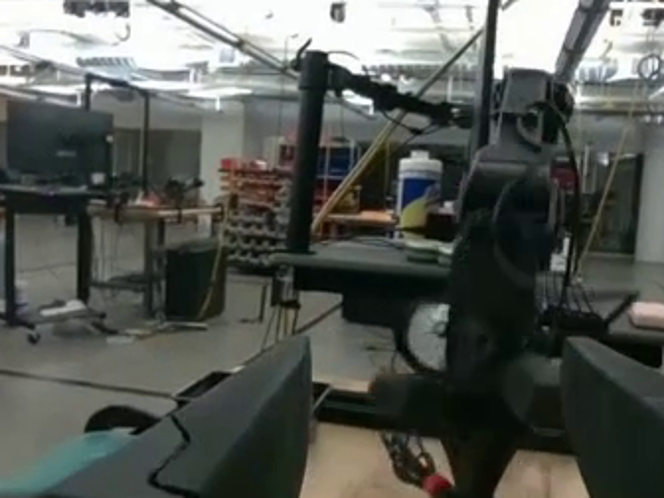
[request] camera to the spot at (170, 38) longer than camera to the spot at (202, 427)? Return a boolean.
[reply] True
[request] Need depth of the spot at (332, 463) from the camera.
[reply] 0.67m.
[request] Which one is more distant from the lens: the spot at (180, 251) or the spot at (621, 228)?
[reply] The spot at (621, 228).
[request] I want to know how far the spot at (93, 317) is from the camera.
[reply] 3.91m.
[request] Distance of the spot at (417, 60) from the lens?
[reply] 5.10m.
